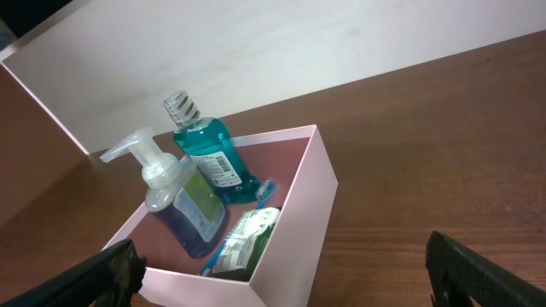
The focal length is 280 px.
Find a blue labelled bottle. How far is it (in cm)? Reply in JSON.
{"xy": [201, 135], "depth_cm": 33.4}
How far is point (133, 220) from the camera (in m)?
0.314
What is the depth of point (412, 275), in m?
0.233
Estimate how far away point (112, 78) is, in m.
0.765
